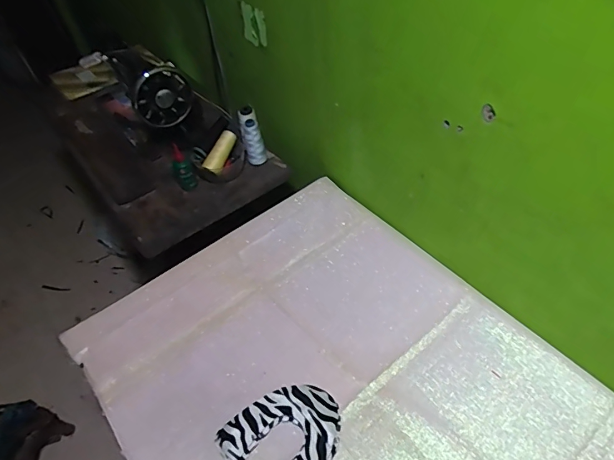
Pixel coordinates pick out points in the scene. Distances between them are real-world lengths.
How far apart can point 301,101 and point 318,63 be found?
12.2 centimetres

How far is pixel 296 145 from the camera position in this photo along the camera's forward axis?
3.373 ft

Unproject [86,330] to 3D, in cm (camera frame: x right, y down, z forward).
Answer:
(-39.6, 18.0, 79.4)

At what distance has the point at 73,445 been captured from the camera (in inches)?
56.93

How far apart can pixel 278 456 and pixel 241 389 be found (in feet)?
0.39

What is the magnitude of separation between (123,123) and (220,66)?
0.31 metres

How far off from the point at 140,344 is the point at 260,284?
233 mm

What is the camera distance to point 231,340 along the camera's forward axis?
2.486ft

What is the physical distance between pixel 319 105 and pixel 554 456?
28.08 inches

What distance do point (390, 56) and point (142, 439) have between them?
703mm

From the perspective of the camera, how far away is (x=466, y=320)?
0.74 meters

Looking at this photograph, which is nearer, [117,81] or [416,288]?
[416,288]

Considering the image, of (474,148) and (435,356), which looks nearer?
(474,148)

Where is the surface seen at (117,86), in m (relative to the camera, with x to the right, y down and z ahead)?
(-0.585, -0.445, 1.362)

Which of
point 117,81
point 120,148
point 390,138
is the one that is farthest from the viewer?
point 117,81

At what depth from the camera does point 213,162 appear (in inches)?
40.48

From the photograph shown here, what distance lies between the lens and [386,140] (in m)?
0.79

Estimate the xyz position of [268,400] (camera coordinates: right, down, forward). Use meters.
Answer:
(-0.059, 0.263, 0.669)

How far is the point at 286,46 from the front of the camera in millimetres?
957

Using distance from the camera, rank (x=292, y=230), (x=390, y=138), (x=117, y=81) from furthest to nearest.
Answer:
(x=117, y=81), (x=292, y=230), (x=390, y=138)

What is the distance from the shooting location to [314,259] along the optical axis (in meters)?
0.87

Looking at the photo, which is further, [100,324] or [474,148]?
[100,324]

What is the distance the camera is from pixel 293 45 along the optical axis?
3.039ft
